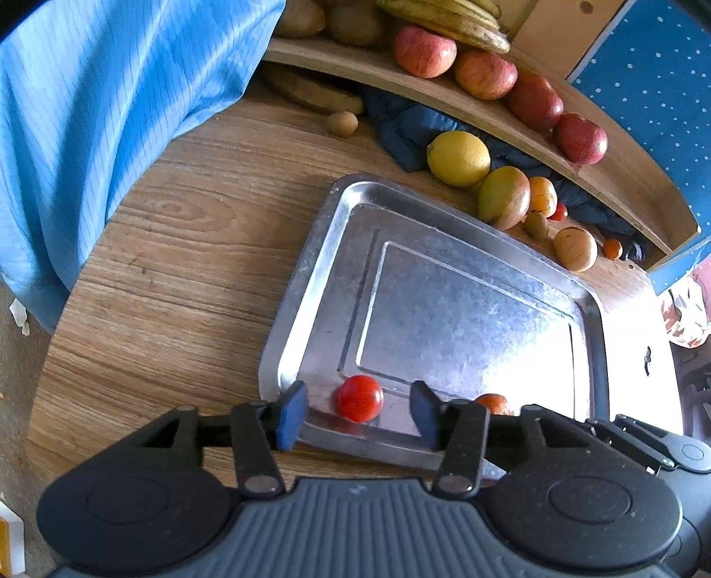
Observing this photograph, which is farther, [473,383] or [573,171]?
[573,171]

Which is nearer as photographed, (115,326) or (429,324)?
(115,326)

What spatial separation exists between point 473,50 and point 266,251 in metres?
0.289

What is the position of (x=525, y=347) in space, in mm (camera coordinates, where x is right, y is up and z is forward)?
(136, -32, 242)

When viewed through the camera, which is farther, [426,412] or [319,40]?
[319,40]

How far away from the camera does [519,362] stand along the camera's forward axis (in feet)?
0.769

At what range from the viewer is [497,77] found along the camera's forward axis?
0.815ft

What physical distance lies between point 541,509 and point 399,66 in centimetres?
35.9

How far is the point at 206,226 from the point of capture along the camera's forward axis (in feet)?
0.668

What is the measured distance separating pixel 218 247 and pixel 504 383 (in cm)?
22.2

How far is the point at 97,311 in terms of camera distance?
0.156 metres

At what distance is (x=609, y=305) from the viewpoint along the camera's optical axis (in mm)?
312

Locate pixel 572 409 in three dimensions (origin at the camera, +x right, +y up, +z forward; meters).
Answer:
(0.185, -0.088, 0.231)

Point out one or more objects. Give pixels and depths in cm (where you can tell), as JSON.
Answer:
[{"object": "lemon", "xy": [458, 158], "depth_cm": 26.5}, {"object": "blue striped garment", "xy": [97, 116]}, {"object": "mango", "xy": [504, 196], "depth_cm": 26.0}, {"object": "small red tomato", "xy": [359, 398], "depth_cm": 16.7}, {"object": "table", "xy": [186, 248], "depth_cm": 19.3}, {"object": "metal tray", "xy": [310, 276], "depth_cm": 19.4}]

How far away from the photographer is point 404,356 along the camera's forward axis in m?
0.208

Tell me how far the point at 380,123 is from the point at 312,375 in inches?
9.88

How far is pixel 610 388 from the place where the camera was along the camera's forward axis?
238 millimetres

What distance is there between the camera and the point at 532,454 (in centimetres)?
6.4
